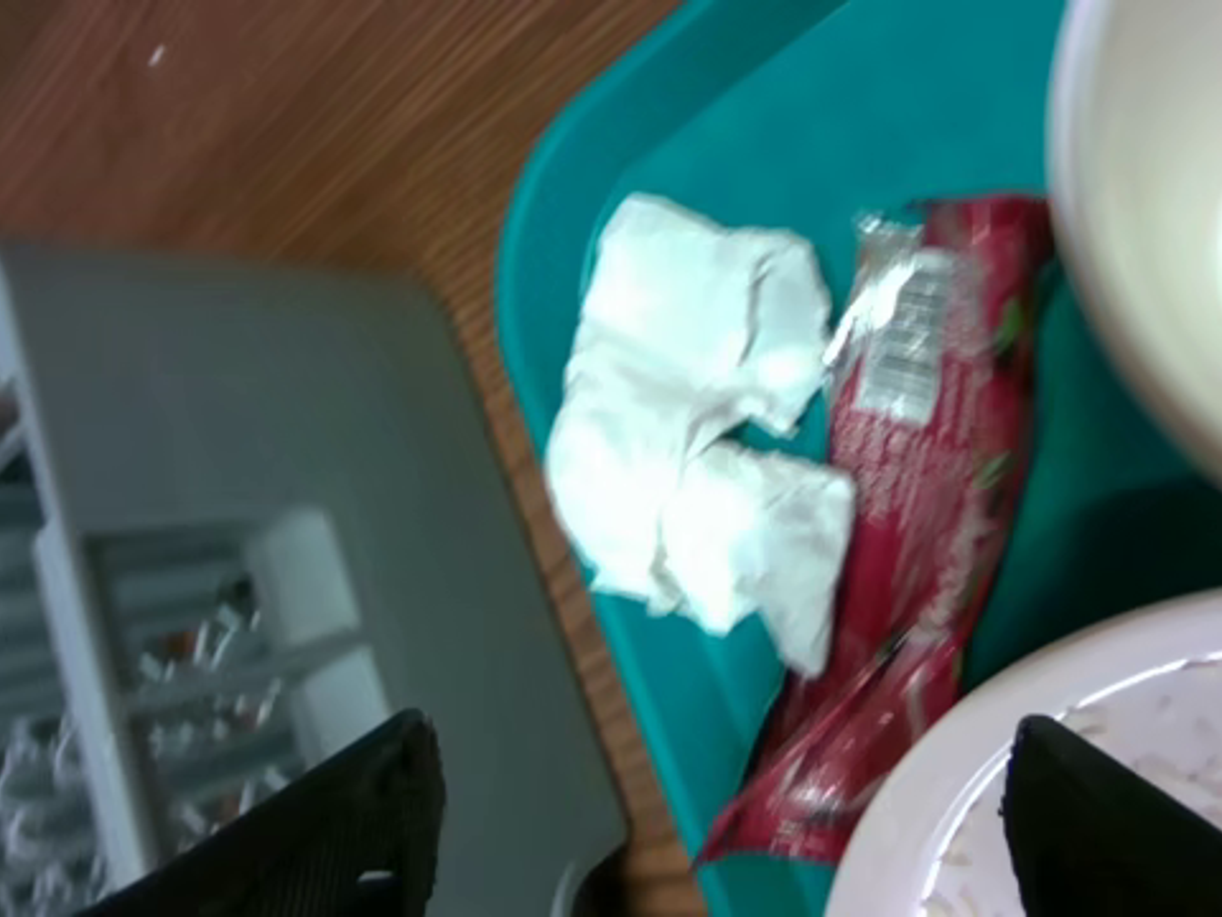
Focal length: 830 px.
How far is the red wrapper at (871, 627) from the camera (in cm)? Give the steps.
Actual size ≈ 13.2 cm
Opposite edges: (810, 859), (986, 200)
Size in the image = √((986 - 810)² + (859 - 200)²) = 682 px
Distance from the camera = focal length · actual size / size in the image = 830 · 13.2 / 682 = 16.1 cm
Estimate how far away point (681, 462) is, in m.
0.177
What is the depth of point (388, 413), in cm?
20.3
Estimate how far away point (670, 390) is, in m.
0.179
